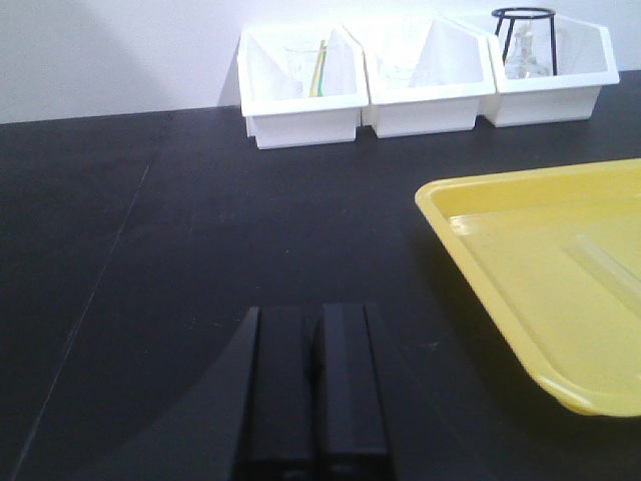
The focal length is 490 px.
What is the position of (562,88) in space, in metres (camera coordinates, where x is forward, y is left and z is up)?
(0.628, -0.318, 0.165)

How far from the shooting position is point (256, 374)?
0.303ft

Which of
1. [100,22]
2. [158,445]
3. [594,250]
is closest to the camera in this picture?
[158,445]

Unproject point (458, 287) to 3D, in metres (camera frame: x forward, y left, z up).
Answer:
(0.385, -0.115, -0.052)

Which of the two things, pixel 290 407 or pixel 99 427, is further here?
pixel 99 427

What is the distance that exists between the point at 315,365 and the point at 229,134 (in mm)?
639

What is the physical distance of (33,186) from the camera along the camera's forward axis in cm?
59.4

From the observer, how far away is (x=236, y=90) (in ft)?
2.666

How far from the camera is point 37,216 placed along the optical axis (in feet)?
1.737

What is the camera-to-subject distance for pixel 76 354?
35.1 centimetres

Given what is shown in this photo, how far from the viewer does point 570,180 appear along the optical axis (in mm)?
470

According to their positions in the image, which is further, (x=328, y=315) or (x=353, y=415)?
(x=328, y=315)

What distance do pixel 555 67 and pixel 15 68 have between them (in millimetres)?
810

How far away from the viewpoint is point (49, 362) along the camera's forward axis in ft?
1.135

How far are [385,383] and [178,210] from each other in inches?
18.18

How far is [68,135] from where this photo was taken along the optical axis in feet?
2.431

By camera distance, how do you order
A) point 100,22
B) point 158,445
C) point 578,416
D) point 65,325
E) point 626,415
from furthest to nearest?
point 100,22 > point 65,325 > point 578,416 > point 626,415 > point 158,445

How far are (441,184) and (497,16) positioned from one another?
360 millimetres

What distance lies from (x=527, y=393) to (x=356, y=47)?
0.463 m

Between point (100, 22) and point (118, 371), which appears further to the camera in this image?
point (100, 22)

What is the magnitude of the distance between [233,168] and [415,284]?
0.300 metres

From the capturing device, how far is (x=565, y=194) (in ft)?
1.555

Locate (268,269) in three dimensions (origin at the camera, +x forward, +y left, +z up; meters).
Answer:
(0.425, 0.036, -0.043)
